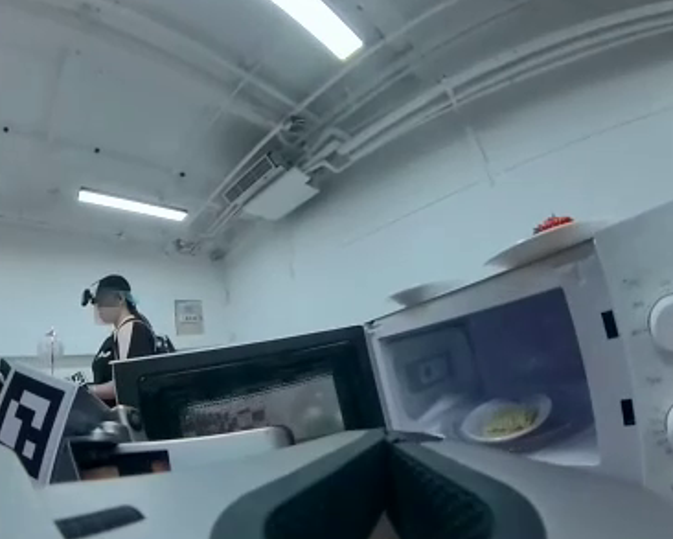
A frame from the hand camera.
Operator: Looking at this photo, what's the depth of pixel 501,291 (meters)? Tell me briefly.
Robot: 0.25 m.
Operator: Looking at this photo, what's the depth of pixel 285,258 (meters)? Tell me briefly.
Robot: 3.84 m.
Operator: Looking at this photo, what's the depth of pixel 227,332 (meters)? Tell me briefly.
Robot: 4.63 m.
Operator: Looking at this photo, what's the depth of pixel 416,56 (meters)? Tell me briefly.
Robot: 2.14 m.
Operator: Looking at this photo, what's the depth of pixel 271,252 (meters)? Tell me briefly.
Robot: 4.09 m.
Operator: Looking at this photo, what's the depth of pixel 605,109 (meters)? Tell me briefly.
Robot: 1.46 m.
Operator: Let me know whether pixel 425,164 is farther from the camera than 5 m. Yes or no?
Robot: no
